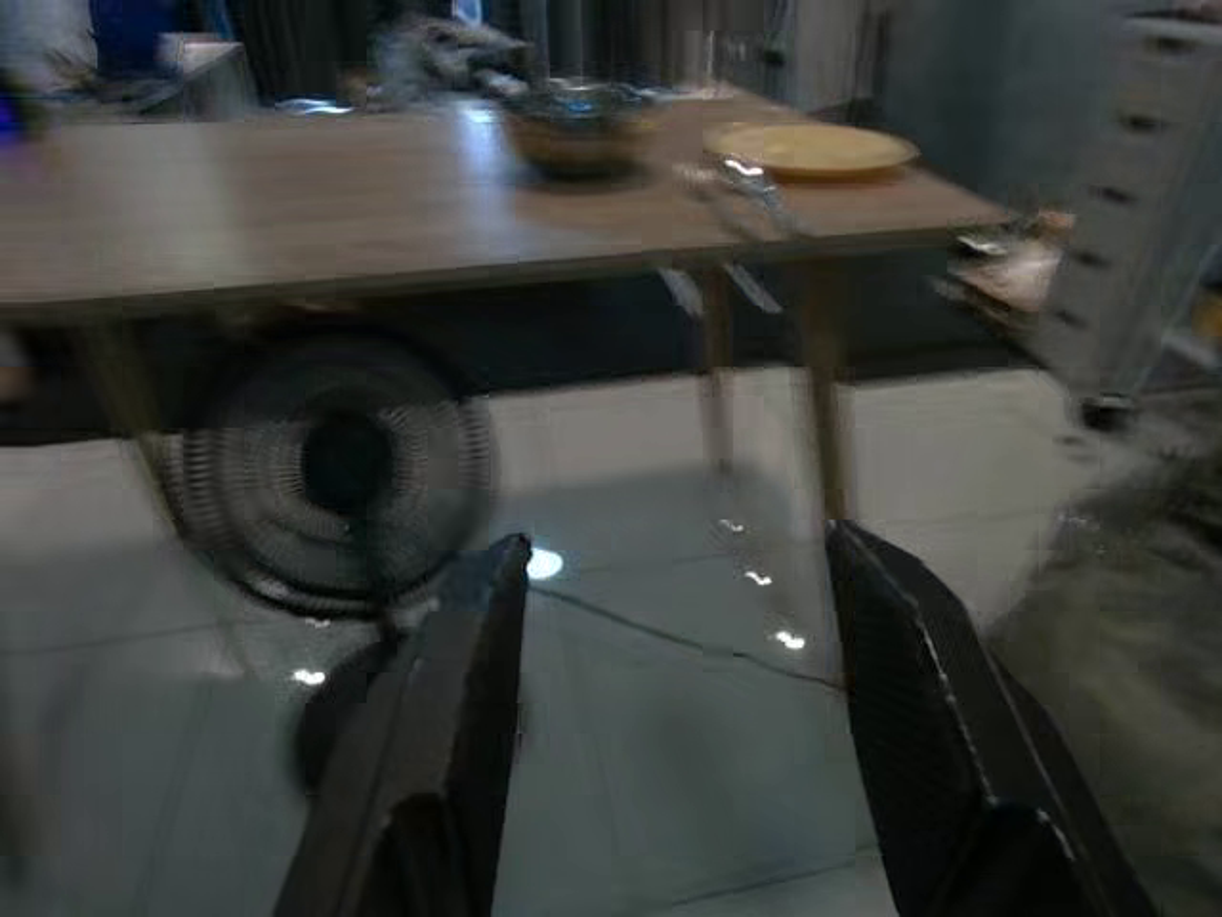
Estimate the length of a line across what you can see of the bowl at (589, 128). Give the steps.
Real size ≈ 13.9 cm
Endpoints: (508, 128), (646, 128)
Size in the image = 646 − 508 = 138 px
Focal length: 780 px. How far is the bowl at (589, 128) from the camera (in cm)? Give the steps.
Distance = focal length × real size / size in the image = 780 × 13.9 / 138 = 78.6 cm
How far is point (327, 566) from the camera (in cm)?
83.7
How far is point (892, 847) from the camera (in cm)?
8.2
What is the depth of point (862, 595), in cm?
9.5
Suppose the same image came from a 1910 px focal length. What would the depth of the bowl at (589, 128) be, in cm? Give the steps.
Distance = focal length × real size / size in the image = 1910 × 13.9 / 138 = 192.4 cm
